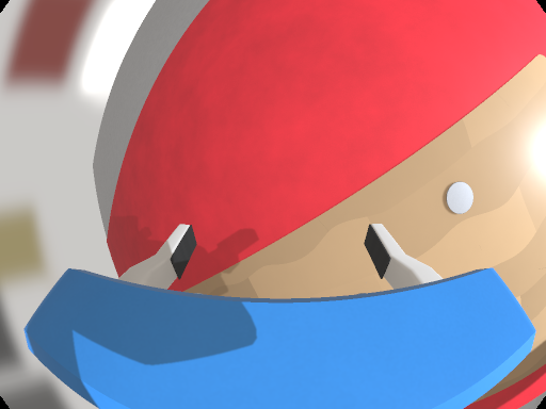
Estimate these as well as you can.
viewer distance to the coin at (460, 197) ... 10.5 cm
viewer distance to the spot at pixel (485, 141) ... 8.8 cm
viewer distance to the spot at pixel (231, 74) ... 20.4 cm
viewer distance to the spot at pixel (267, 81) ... 18.1 cm
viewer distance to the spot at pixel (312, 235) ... 17.5 cm
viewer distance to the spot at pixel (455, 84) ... 9.4 cm
